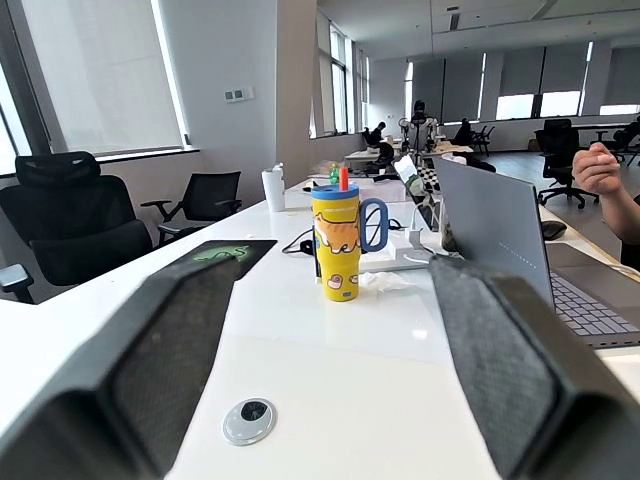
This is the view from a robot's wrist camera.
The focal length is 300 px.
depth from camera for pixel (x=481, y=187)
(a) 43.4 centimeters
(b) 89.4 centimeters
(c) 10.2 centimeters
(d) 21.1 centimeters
a
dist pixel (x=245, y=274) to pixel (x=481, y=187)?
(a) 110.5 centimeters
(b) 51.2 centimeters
b
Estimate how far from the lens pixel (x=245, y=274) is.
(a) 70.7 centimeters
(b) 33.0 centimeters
a
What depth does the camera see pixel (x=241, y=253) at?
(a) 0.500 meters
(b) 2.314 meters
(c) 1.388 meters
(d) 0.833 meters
d
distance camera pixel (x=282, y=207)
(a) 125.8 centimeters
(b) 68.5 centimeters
a
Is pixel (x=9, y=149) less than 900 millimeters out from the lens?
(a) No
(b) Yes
a
